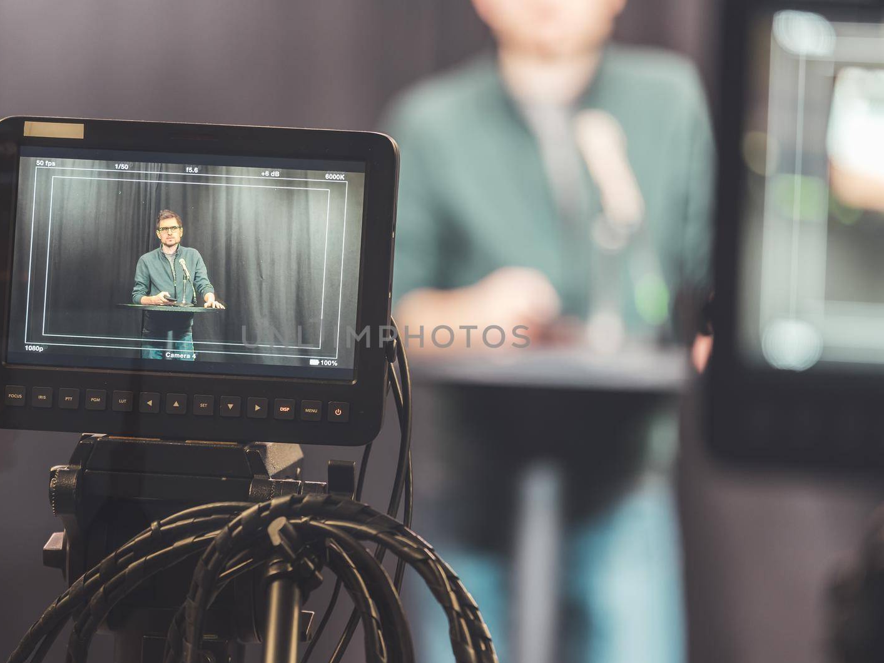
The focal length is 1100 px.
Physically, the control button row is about 8.1 inches in length.
